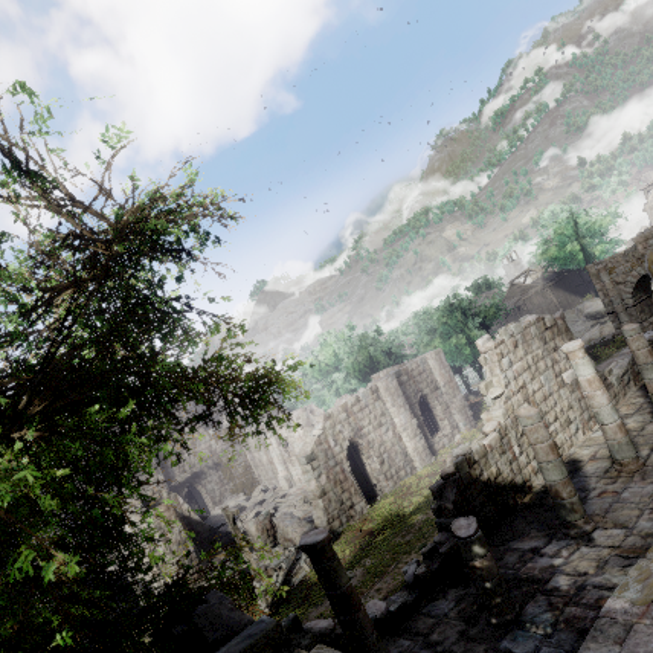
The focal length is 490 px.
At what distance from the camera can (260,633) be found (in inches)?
163

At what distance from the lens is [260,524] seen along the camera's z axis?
1053 inches

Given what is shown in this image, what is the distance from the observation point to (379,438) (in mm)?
28381

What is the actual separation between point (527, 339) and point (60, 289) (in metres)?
17.3

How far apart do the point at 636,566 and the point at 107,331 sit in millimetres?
10964

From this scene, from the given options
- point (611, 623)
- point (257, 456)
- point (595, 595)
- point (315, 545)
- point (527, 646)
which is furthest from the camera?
point (257, 456)

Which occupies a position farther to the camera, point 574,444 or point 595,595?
point 574,444

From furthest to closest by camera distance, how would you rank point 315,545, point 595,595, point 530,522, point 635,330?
point 635,330 → point 530,522 → point 595,595 → point 315,545

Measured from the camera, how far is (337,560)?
8217mm

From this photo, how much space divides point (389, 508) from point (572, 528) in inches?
550

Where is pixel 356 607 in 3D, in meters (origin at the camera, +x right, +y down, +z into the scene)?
(0.52, 4.96, 8.07)

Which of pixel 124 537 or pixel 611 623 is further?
pixel 611 623

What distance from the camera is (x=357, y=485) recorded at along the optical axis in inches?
1038

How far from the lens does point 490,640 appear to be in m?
9.77

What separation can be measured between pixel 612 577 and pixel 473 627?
10.0 feet

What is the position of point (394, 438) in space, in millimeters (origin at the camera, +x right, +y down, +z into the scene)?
(3984, 6876, 29076)

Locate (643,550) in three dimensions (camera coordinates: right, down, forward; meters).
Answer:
(6.90, 4.97, 10.86)

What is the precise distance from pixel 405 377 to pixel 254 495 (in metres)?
19.0

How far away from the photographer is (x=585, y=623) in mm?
9214

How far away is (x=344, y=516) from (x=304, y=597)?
6.31 metres

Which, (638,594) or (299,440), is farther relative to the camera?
(299,440)

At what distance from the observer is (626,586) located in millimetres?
9294

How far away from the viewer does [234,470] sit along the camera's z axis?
4312cm
